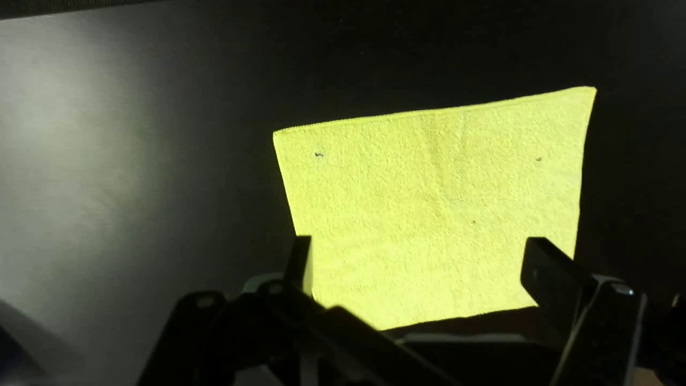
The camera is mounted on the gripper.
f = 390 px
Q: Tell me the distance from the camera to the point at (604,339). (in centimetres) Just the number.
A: 8.7
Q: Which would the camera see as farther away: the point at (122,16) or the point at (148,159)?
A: point at (148,159)
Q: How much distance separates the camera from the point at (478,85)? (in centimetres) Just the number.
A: 41.3
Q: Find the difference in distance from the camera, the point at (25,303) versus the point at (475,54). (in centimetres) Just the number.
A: 10.9
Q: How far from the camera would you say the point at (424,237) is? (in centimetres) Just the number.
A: 46.4
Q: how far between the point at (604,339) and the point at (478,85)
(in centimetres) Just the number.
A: 36.7
